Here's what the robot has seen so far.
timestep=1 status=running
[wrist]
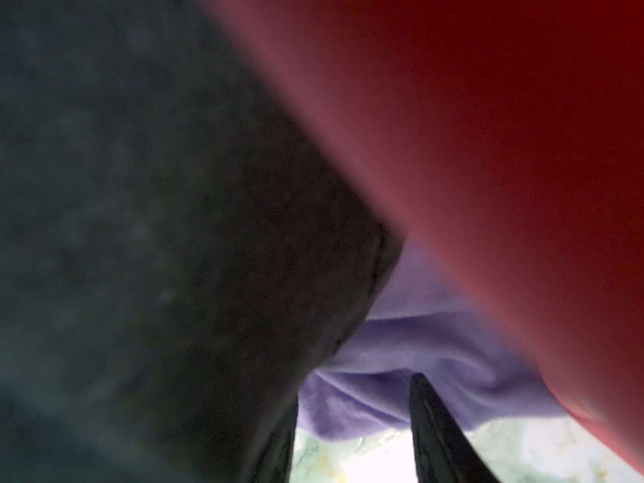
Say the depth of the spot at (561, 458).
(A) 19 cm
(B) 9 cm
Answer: B
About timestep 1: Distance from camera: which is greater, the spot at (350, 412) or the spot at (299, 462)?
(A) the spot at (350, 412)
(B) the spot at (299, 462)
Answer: B
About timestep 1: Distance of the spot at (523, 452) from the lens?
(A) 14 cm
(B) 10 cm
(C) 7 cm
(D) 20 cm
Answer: B
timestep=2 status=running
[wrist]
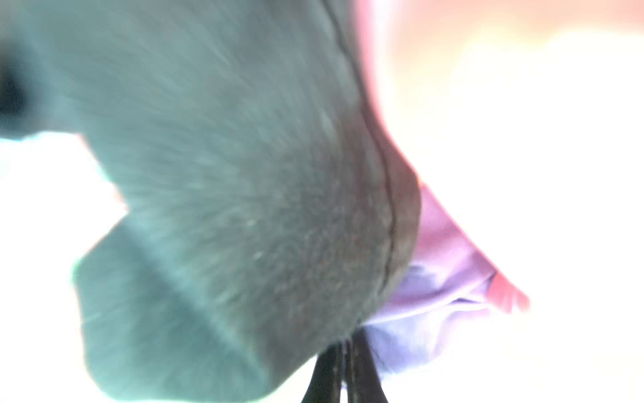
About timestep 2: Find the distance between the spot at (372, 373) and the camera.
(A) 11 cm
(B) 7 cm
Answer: B
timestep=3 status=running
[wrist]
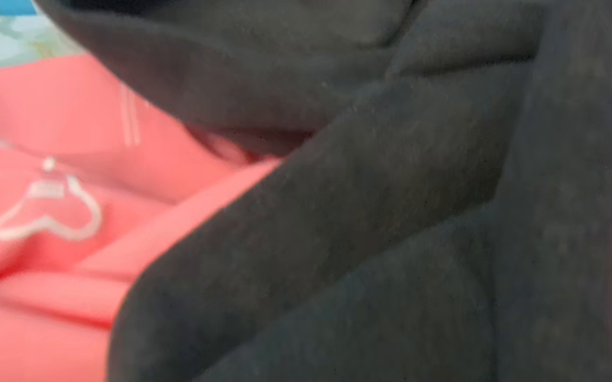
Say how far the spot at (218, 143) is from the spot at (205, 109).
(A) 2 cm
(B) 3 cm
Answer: A
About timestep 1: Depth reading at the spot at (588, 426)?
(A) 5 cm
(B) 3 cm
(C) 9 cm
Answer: C
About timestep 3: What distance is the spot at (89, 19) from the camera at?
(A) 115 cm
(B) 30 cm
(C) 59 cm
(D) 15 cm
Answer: D
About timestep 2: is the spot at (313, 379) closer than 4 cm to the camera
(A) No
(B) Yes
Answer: A
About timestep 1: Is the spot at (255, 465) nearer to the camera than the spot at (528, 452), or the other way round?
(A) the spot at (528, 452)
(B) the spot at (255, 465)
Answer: B
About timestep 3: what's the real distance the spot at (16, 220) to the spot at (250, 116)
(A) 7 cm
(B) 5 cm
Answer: A
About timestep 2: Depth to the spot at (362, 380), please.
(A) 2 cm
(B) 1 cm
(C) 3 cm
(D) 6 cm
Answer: D
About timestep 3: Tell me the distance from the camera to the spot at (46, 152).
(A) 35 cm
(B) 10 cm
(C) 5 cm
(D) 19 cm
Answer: D
